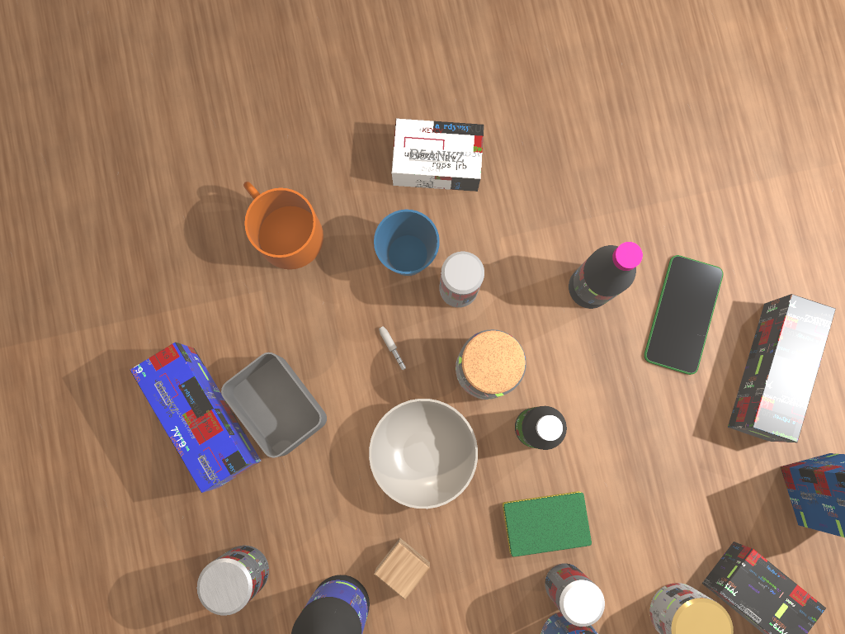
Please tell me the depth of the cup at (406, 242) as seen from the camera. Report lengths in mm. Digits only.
1219
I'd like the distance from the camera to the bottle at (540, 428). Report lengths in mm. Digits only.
1047
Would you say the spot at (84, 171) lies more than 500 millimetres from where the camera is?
yes
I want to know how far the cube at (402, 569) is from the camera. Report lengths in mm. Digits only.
1121
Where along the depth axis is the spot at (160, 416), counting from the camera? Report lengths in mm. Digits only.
1100
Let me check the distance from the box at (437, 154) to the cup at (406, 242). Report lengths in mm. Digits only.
128
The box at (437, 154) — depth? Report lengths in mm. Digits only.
1171
